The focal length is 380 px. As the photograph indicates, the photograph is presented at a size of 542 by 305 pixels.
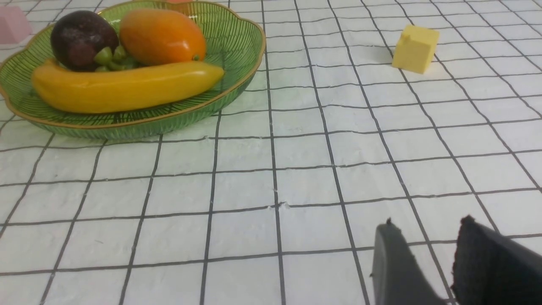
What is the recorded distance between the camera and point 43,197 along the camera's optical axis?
0.29 meters

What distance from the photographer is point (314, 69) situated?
415 mm

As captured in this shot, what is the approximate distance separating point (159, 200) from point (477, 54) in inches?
14.56

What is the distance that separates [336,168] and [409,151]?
63 mm

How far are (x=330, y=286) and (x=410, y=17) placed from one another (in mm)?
404

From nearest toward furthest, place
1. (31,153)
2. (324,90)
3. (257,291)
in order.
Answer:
(257,291) → (31,153) → (324,90)

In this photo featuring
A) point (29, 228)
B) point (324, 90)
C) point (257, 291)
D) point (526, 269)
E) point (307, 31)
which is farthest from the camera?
point (307, 31)

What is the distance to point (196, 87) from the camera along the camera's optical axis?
1.190 ft

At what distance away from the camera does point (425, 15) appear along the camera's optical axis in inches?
19.87

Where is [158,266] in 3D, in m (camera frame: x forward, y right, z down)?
(0.243, -0.076, 0.067)

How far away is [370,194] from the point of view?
28.2 centimetres

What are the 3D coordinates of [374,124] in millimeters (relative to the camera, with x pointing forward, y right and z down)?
(342, 85, -31)

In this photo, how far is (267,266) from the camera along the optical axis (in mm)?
240

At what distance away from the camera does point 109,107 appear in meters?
0.34

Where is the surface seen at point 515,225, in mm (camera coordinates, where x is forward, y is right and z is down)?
(256, 157, 44)

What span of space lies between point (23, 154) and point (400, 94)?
342 millimetres

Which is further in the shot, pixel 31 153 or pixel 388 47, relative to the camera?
pixel 388 47

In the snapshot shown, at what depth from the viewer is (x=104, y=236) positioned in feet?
0.86

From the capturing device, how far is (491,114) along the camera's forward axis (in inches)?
13.60

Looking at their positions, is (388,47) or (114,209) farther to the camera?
(388,47)

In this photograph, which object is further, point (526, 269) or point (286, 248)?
point (286, 248)

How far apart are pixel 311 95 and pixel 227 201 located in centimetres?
15.1

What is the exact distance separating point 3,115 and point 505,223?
43.6cm
